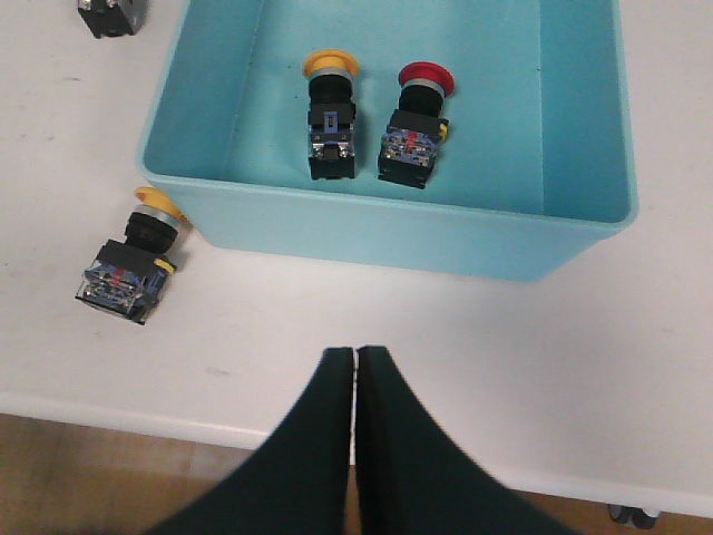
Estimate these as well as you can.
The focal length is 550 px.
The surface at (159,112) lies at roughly 27.9 cm from the camera.
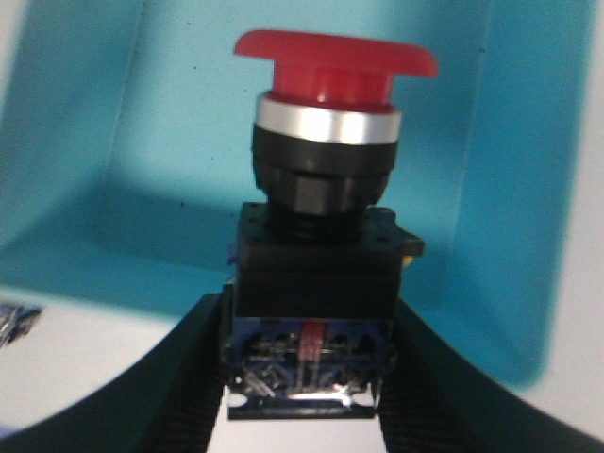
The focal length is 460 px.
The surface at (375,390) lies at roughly 10.3 cm from the camera.
